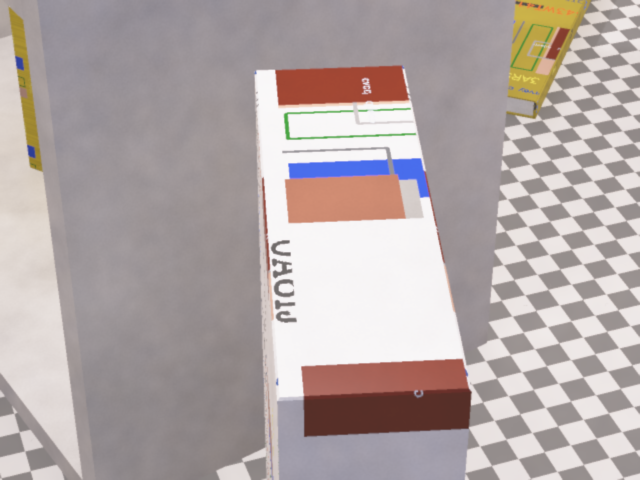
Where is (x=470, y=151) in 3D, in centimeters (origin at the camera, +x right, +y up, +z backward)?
(7.8, 4.6, -83.0)

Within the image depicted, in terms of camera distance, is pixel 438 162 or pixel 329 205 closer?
pixel 329 205

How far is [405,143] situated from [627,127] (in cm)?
54.2

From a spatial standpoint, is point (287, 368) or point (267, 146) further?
point (267, 146)

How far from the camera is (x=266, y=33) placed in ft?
2.326

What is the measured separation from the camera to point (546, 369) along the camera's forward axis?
0.909 metres

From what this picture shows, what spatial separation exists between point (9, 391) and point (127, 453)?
0.367 ft

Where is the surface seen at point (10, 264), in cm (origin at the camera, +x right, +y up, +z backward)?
(-18.5, -1.5, -95.8)

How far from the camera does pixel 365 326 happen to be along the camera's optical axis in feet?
1.682

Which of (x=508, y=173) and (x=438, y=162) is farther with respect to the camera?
(x=508, y=173)

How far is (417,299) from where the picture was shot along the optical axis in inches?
20.61

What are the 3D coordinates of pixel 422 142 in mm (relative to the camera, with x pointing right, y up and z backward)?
(51, 49, -805)

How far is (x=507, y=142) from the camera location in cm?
109.0

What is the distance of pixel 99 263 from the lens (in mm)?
723

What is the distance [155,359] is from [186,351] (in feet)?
0.057

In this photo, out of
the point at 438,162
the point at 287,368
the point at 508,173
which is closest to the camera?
the point at 287,368

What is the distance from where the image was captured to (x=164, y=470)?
2.698ft

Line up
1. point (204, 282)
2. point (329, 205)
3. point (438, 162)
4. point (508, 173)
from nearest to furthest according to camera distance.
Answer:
point (329, 205) → point (204, 282) → point (438, 162) → point (508, 173)

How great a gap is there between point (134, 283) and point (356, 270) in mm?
229

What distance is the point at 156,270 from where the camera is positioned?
74.6 cm

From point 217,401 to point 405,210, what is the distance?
0.933ft

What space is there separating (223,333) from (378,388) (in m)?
0.311

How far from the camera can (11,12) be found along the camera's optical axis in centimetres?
96.6
